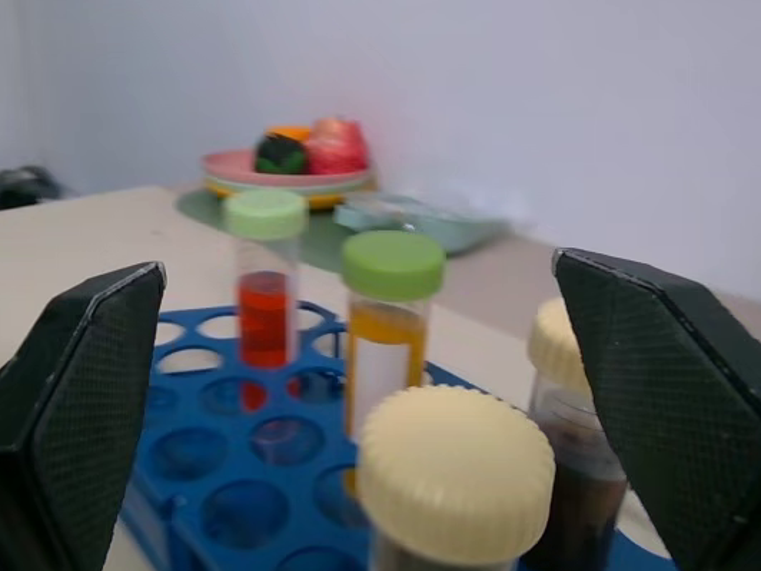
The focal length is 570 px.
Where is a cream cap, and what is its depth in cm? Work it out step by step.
Location: (457, 467)
Edges: (359, 462), (551, 489)
Span in pixels = sqrt((551 - 359)**2 + (489 - 462)**2) = 194 px
Physical span ~ 3.4 cm
Distance from the camera = focal length * physical span / span in pixels = 570 * 3.4 / 194 = 10.0 cm
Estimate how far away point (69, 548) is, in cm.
6.3
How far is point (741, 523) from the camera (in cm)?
6.0
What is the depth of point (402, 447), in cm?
10.5
